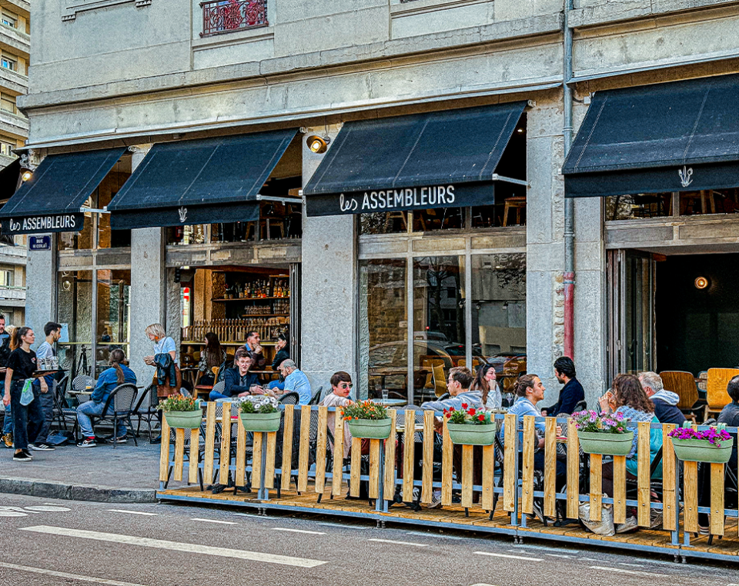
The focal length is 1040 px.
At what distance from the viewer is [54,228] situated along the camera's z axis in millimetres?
16438

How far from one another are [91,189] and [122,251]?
151 centimetres

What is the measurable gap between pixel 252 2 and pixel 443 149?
460cm

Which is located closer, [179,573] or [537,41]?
[179,573]

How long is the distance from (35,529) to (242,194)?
21.9 ft

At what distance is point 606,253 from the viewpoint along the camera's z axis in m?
13.2

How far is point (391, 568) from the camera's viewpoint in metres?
7.43

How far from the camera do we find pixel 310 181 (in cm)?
1413

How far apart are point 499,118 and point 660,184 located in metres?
2.71

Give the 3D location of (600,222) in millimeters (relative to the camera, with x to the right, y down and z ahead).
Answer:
(2903, -887, 13039)

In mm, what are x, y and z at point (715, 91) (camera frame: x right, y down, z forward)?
(4036, -2357, 12078)

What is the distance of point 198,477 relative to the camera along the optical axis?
34.7ft

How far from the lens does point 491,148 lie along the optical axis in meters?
13.0

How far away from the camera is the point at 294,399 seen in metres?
13.2

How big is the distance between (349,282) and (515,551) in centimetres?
715

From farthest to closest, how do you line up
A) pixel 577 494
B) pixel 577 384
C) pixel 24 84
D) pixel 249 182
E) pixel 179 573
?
pixel 24 84 > pixel 249 182 > pixel 577 384 > pixel 577 494 > pixel 179 573

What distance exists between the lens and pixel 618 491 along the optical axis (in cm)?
830

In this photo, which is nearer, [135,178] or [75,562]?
[75,562]

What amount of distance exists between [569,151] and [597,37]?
5.92 feet

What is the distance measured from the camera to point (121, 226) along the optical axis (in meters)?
15.7

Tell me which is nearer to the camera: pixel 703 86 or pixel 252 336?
pixel 703 86

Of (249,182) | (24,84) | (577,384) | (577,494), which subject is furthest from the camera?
(24,84)

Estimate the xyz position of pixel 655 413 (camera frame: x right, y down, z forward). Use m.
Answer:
(2.55, 1.07, 9.23)
